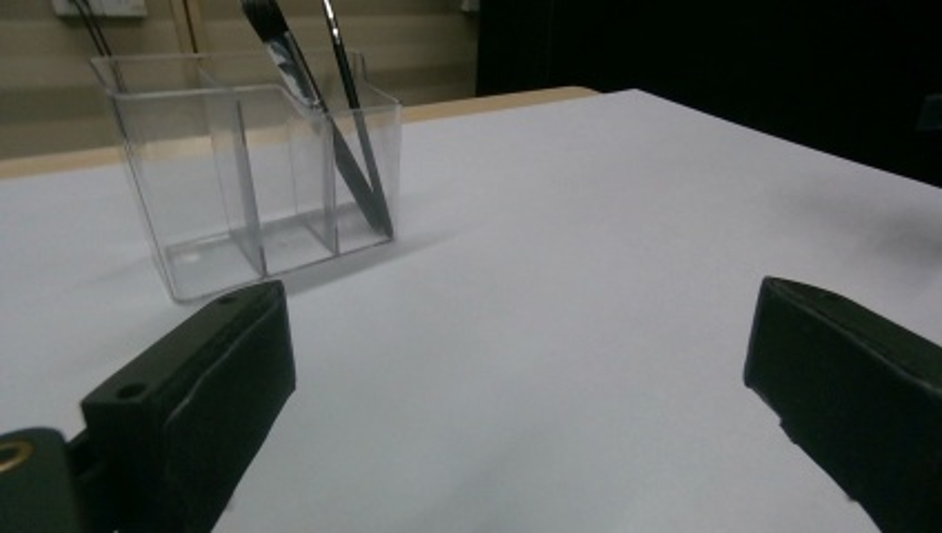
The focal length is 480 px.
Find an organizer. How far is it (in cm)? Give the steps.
Pixel: (249, 209)
Endpoints: (131, 182), (398, 105)
Size in the image = √((398 - 131)² + (182 - 105)²) = 278 px
Real size ≈ 12.5 cm
Depth = focal length × real size / size in the image = 480 × 12.5 / 278 = 21.6 cm
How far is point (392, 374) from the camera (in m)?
0.214
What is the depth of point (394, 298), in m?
0.256
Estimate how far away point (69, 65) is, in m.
1.079
